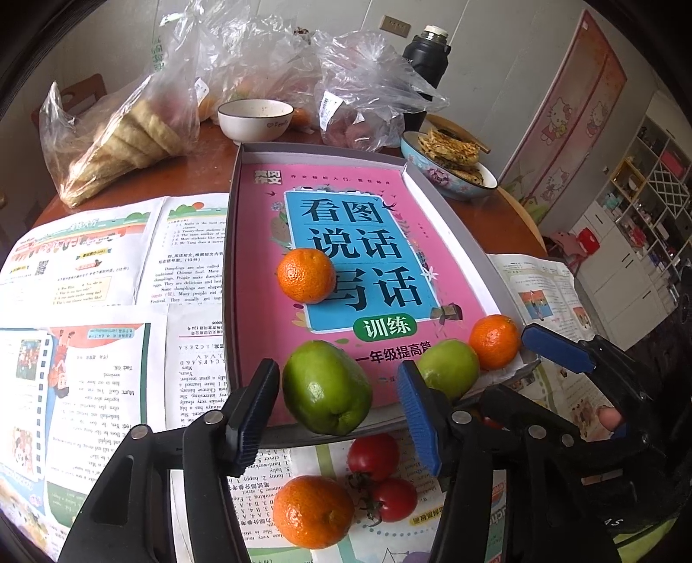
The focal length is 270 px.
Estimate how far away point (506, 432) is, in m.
0.067
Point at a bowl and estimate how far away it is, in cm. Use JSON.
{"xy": [243, 120], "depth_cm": 27.7}
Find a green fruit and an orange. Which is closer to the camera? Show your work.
Green fruit: at (328, 392), depth ≈ 10.1 cm
Orange: at (306, 274), depth ≈ 16.6 cm
Depths: 10.1 < 16.6
Answer: green fruit
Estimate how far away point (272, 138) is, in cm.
32.5
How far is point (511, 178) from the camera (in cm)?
138.6
